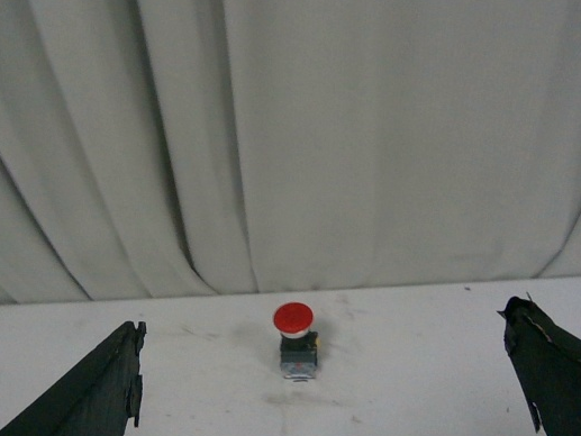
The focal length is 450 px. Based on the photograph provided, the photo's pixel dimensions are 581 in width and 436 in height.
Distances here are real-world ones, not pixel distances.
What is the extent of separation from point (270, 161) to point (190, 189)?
8.7cm

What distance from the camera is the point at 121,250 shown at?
0.51m

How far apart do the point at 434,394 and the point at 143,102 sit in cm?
37.6

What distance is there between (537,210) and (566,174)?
44 millimetres

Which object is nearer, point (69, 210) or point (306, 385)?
point (306, 385)

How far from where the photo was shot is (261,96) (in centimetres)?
38.1

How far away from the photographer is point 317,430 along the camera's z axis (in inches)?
15.69

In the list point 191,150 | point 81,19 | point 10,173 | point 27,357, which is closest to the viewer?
point 81,19

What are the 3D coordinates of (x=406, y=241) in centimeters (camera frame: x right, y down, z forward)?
(12.4, 2.5, 48.6)

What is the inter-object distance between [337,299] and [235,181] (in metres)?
0.20

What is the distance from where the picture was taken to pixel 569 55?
0.36 meters

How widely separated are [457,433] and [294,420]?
0.462 feet

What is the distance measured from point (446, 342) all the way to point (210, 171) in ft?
0.97

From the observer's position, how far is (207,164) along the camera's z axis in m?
0.43

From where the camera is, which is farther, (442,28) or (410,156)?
(410,156)

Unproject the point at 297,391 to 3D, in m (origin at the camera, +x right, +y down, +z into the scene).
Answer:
(0.006, 0.169, 0.434)

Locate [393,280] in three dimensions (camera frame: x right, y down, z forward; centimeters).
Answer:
(12.1, 7.3, 53.2)

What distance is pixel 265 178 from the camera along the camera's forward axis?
43.3 cm

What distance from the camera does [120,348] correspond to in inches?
3.39

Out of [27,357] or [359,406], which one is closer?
[359,406]

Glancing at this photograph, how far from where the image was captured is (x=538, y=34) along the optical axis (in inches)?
13.76

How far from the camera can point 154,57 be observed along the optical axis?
362mm

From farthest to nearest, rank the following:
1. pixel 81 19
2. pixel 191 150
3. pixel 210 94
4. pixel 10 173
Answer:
pixel 10 173, pixel 191 150, pixel 210 94, pixel 81 19
